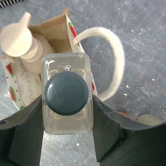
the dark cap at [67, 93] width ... 3.8 centimeters
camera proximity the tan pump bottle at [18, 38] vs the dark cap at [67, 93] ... the dark cap
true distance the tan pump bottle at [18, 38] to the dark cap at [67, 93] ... 12.6 centimeters
